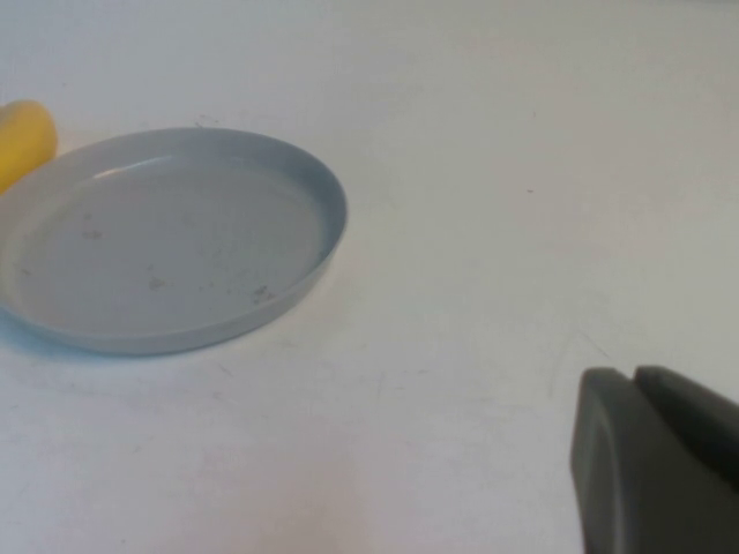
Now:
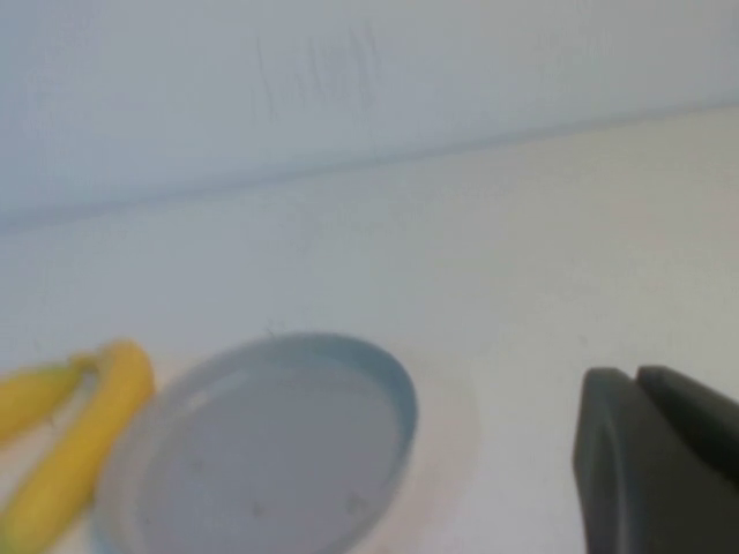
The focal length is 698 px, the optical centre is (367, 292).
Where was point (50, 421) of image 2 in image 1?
out of view
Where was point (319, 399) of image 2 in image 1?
[242, 203]
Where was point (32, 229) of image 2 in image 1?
out of view
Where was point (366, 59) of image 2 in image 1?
out of view
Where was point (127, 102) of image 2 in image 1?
out of view
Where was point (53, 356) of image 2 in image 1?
out of view
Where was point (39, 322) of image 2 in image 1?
out of view
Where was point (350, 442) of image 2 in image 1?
[271, 249]
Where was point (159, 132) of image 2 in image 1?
out of view
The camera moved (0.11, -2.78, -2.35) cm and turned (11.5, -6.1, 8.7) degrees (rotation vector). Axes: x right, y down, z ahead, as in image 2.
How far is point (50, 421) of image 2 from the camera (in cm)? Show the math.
In image 1: out of view, so can't triangulate
Depth ≈ 45.4 cm
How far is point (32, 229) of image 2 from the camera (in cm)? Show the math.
In image 1: out of view, so can't triangulate
Depth ≈ 72.6 cm
